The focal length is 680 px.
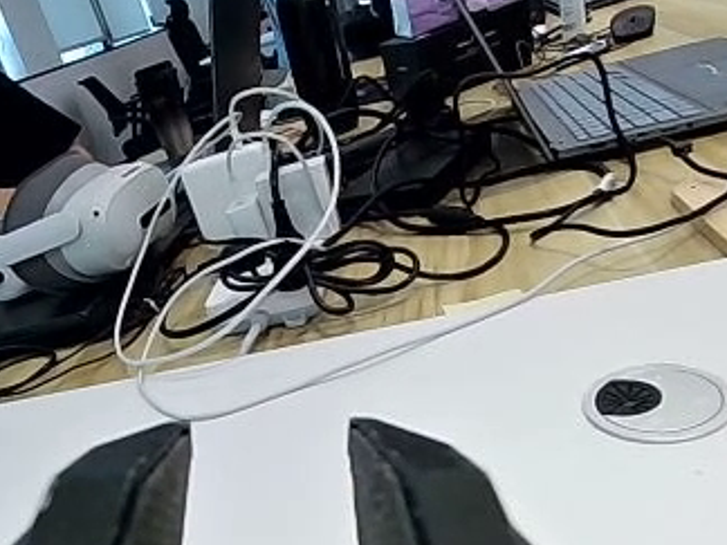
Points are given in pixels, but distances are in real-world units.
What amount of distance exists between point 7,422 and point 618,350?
0.397 m

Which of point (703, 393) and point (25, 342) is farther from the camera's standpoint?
point (25, 342)

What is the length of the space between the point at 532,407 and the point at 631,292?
0.380 ft

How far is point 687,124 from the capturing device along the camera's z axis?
2.147ft

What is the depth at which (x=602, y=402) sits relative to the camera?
0.327 meters

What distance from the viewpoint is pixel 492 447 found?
12.36 inches

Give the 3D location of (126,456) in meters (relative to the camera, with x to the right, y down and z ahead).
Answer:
(-0.027, 0.021, 0.074)

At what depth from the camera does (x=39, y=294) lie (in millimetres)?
667

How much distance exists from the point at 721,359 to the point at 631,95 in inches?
19.67

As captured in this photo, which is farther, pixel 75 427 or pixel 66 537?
pixel 75 427

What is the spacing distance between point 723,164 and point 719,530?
0.396 meters

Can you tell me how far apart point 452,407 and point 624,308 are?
11.8 centimetres

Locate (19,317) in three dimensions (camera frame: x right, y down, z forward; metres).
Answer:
(-0.330, 0.040, 0.620)

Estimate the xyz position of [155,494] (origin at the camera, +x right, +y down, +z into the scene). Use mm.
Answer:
(-23, 24, 71)

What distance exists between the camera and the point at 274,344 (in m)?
0.490

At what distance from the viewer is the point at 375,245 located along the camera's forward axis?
0.504 metres

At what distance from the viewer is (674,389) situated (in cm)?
32.5

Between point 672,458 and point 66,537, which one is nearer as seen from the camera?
point 66,537

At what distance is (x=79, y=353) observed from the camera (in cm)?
55.9

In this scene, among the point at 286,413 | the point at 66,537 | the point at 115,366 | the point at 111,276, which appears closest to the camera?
the point at 66,537

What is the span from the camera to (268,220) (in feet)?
1.872

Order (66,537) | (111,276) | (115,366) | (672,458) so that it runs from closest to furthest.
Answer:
(66,537)
(672,458)
(115,366)
(111,276)

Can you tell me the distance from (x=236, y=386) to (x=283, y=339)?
7.9cm
